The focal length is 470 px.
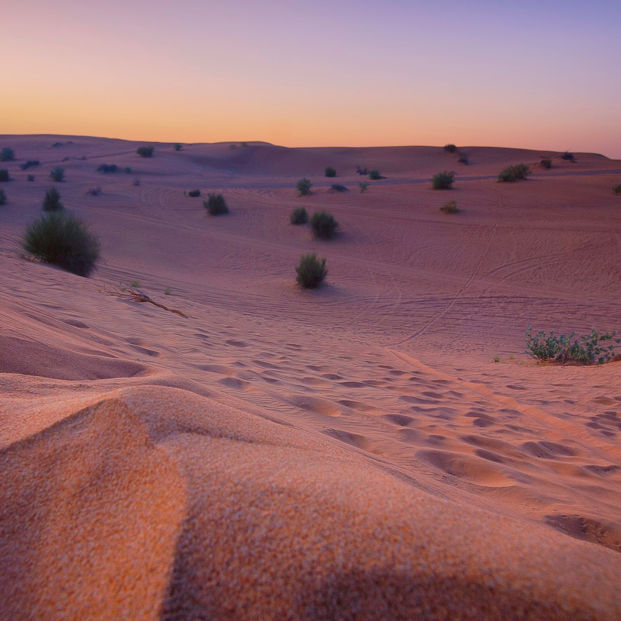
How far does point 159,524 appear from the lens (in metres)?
1.11

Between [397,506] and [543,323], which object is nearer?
[397,506]

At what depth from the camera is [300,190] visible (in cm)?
2952

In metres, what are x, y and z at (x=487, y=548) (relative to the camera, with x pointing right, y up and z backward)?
(0.42, -0.57, -1.14)

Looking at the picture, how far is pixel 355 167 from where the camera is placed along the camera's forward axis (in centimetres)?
5300

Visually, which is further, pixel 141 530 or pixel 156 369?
pixel 156 369

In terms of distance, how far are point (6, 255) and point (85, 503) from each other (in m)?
11.7

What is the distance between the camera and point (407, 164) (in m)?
56.7

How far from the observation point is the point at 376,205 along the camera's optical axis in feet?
84.8

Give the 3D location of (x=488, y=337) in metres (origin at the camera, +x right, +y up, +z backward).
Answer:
(4.10, -0.61, -10.92)

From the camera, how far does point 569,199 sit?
25984 mm

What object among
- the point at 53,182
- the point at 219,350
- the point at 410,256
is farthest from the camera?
the point at 53,182

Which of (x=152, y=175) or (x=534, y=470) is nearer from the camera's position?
(x=534, y=470)

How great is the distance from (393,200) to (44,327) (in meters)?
24.3

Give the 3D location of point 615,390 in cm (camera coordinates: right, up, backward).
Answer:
(377, -99, -586)

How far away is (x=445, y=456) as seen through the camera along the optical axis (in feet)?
10.9

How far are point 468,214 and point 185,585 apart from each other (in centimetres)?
2460

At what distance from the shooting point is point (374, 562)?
104 centimetres

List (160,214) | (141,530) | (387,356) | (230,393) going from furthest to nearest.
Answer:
(160,214), (387,356), (230,393), (141,530)

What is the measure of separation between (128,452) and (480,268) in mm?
17182

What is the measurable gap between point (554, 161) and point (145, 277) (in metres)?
50.4

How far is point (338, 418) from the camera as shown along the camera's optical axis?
3.81 metres

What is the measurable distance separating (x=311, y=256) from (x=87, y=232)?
6286mm
